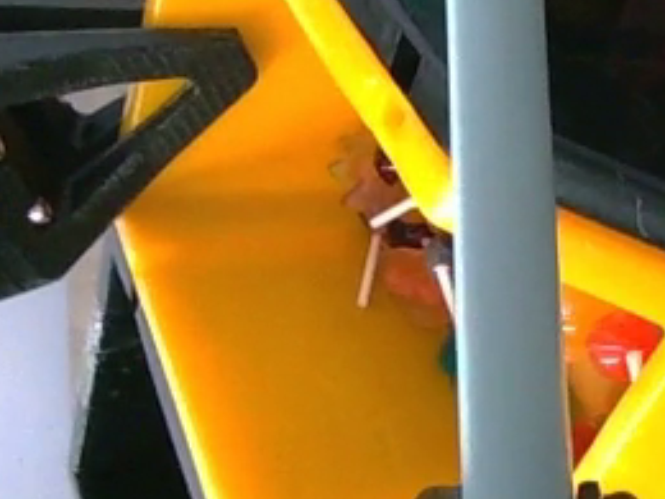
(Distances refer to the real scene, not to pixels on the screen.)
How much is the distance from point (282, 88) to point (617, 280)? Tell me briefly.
Roughly 0.160 metres.

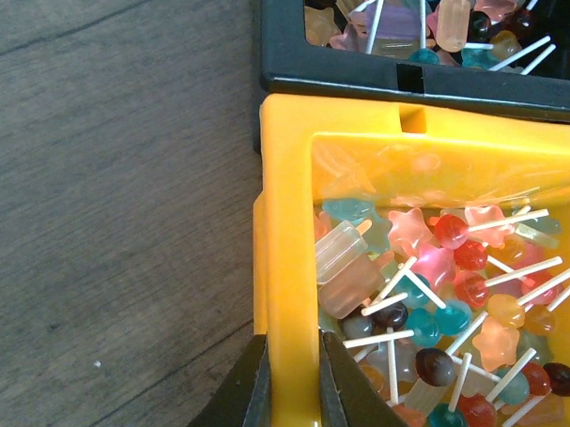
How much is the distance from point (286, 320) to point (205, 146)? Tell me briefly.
Roughly 0.099 metres.

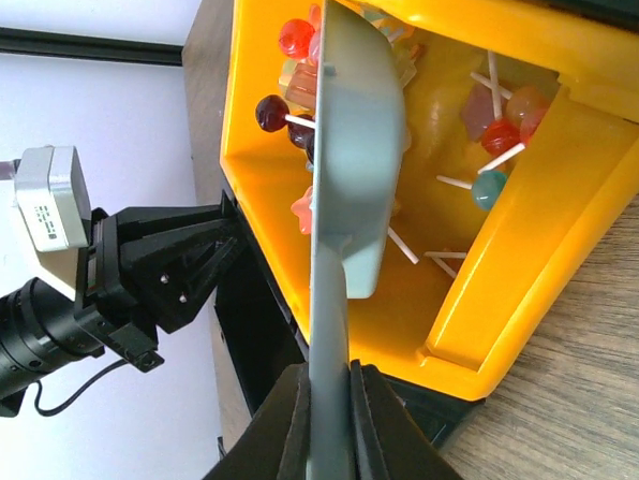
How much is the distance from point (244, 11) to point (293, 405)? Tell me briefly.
Roughly 0.188 metres.

